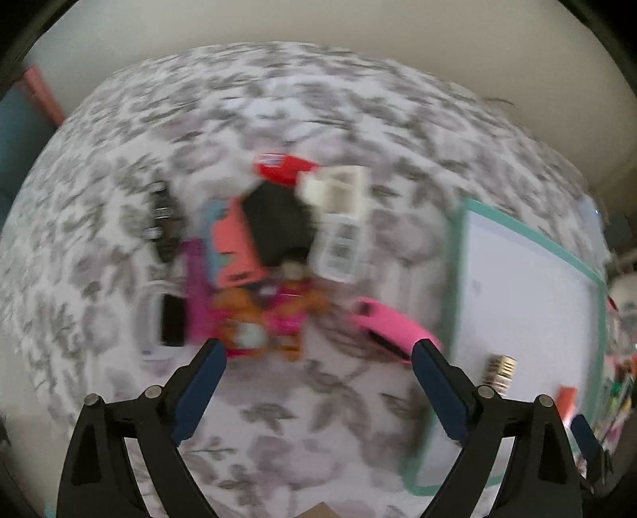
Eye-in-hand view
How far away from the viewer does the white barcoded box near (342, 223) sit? Around 14.6 centimetres
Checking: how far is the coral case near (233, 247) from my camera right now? Around 16.2 centimetres
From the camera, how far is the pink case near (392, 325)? Around 12.3 centimetres
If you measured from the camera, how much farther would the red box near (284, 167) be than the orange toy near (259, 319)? Around 4.6 centimetres
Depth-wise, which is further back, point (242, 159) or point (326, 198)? Point (242, 159)
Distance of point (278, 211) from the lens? Around 14.6 centimetres
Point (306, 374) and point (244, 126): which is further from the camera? Point (244, 126)
